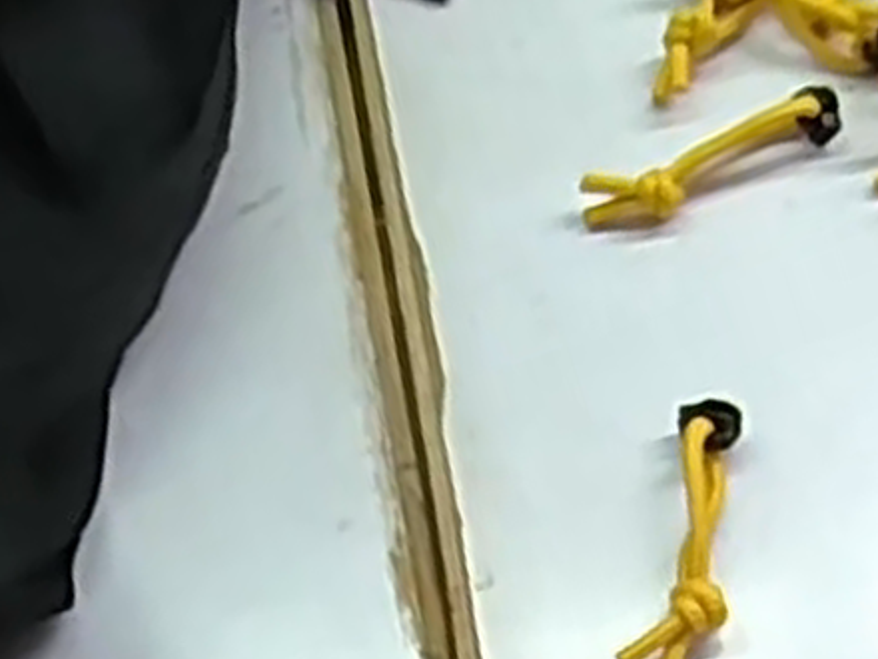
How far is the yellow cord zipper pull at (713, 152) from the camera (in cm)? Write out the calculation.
Edges: (582, 215), (840, 113)
Real size ≈ 6.3 cm
Apparent size = √((840 − 582)² + (215 − 113)²) = 277 px
Focal length ≈ 1550 px
Depth = focal length × real size / apparent size = 1550 × 6.3 / 277 = 35.3 cm
